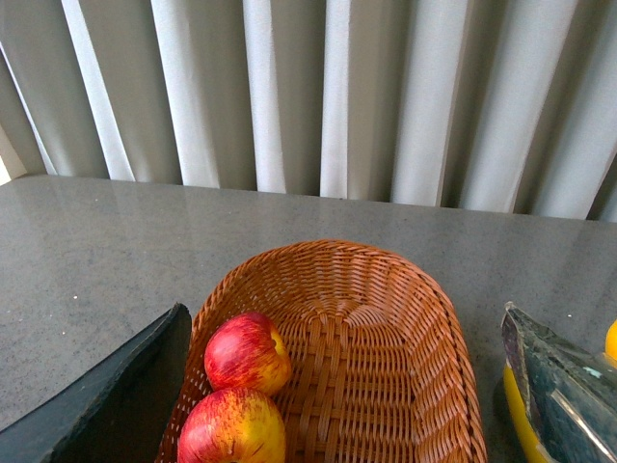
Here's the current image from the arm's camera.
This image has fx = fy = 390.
By my estimate, the surface at <527, 218> is 0.649m from the camera.
The estimated depth of the surface at <191, 400> from the camera is 0.306m.
Looking through the camera, the surface at <299, 37> is about 0.579m away.
In camera coordinates, the surface at <591, 99> has a depth of 0.562m.
From the viewpoint of this photo, the surface at <596, 291> is 0.486m away.
